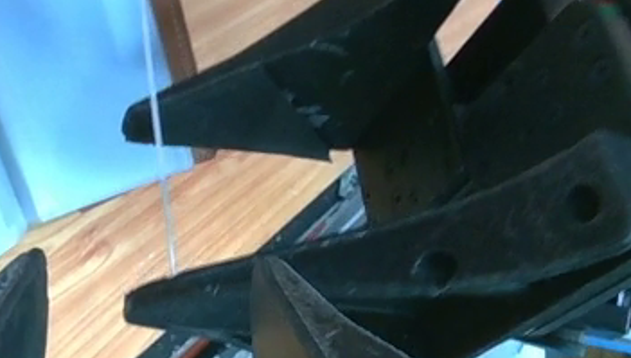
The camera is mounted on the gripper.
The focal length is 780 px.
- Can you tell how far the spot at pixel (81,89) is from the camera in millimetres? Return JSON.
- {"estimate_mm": 262}
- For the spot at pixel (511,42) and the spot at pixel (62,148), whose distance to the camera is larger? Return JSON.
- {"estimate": "spot at pixel (62,148)"}
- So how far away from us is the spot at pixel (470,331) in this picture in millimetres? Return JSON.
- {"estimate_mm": 190}
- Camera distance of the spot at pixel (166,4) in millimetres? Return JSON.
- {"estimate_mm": 260}
